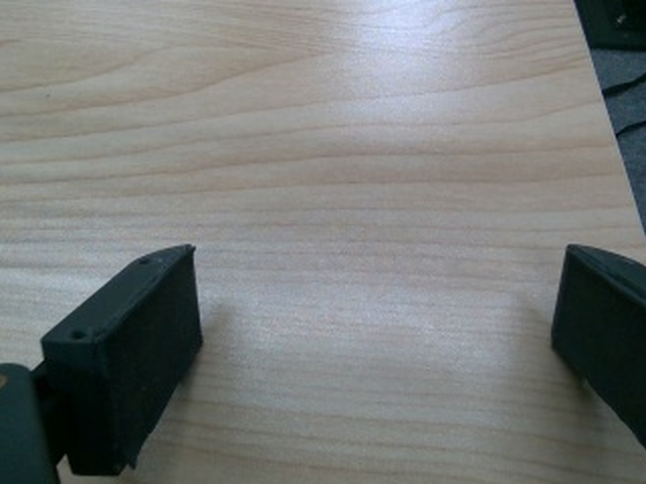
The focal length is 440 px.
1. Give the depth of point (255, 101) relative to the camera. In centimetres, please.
13.4
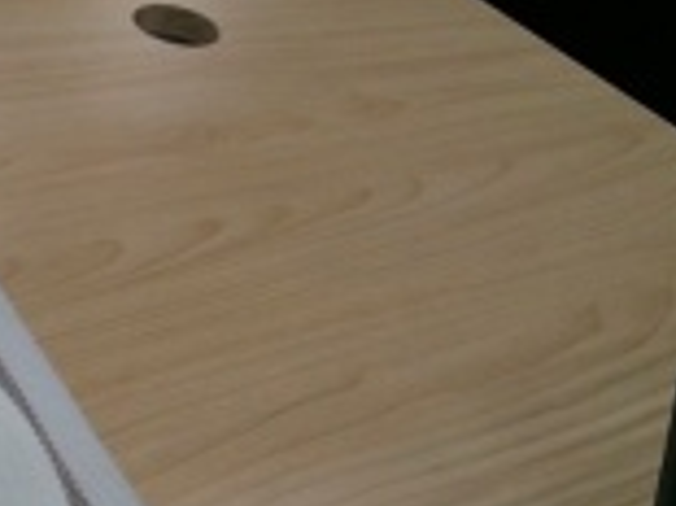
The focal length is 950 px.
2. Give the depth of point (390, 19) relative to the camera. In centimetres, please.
62.3
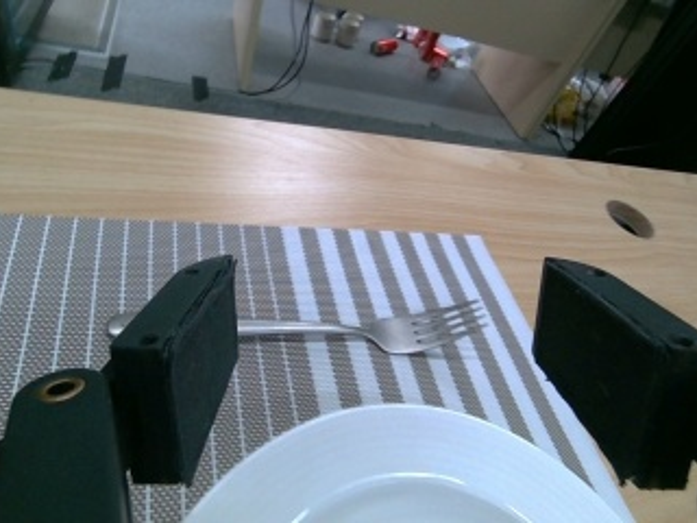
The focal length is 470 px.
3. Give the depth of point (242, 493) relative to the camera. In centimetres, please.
16.1
